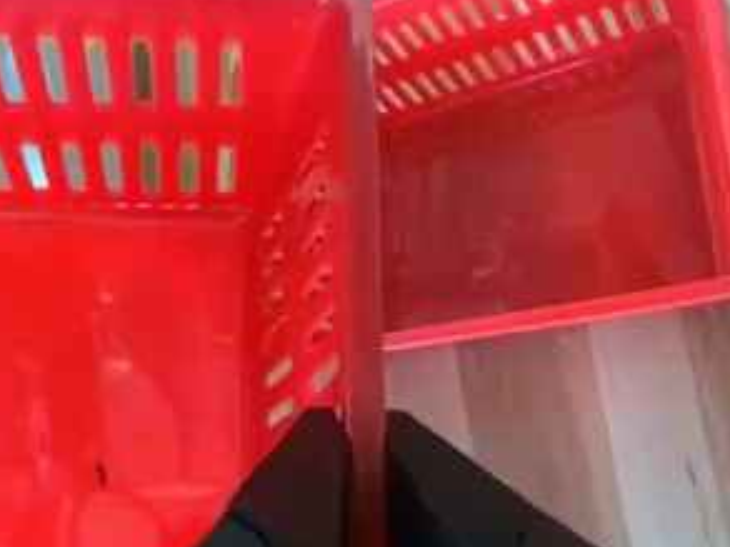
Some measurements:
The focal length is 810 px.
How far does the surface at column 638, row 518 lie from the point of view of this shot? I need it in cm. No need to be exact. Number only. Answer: 24
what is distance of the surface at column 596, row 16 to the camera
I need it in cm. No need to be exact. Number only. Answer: 26
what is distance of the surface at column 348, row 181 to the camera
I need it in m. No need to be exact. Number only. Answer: 0.11
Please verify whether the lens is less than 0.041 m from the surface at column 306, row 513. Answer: no
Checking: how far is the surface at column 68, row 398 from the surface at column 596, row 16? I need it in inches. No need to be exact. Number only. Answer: 8
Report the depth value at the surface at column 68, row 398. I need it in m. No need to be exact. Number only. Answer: 0.17
